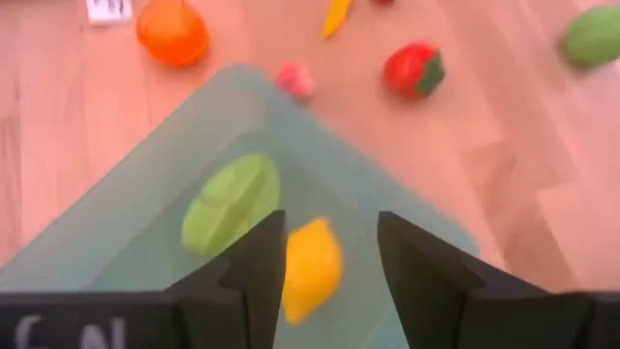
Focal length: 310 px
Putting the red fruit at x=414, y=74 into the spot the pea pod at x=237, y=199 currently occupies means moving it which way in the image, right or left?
left
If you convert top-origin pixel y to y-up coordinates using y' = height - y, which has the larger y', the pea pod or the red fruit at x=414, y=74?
the red fruit
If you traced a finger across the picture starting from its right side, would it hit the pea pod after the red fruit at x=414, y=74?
yes
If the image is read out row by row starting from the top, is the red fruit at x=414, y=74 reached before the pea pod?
yes
